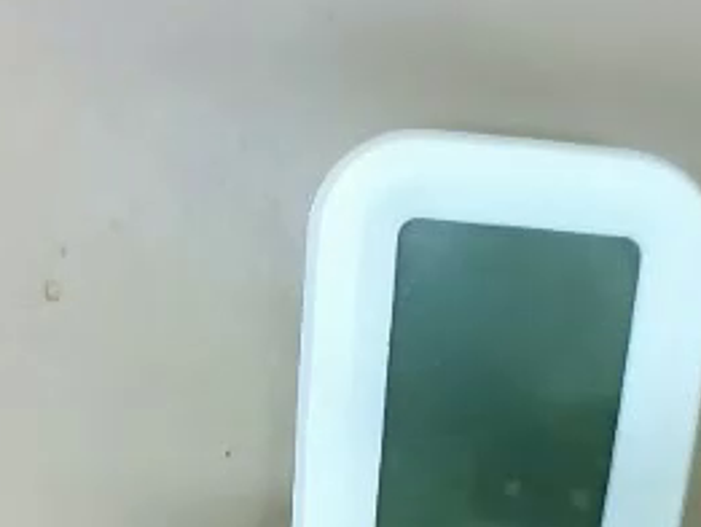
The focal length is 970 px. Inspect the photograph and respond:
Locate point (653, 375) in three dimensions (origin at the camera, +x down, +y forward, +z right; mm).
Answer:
(19, 166, 54)

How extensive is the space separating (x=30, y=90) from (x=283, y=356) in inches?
3.26

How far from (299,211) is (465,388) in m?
0.06

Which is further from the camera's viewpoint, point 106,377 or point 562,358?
point 106,377

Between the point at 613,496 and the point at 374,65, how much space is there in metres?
0.10

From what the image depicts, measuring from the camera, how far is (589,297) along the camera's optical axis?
0.17 meters

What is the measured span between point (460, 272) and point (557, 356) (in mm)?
23

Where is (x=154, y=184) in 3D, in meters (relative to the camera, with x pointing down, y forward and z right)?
(-0.018, 0.210, -0.043)

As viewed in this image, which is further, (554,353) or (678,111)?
(678,111)

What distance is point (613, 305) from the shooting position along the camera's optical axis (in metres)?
0.17

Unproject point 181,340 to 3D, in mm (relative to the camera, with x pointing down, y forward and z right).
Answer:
(17, 214, -38)

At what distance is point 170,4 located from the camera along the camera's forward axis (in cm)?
20.4

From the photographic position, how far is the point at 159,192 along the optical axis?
0.21 meters

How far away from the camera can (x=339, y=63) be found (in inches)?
8.02

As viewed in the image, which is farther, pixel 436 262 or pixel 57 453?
pixel 57 453

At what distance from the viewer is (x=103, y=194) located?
0.692 feet

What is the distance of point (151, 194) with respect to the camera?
0.21m

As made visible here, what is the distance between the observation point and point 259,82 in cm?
20.5

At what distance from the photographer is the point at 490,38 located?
0.20 metres

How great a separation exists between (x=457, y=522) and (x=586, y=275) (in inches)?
1.99

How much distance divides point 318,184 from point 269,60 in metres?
0.03
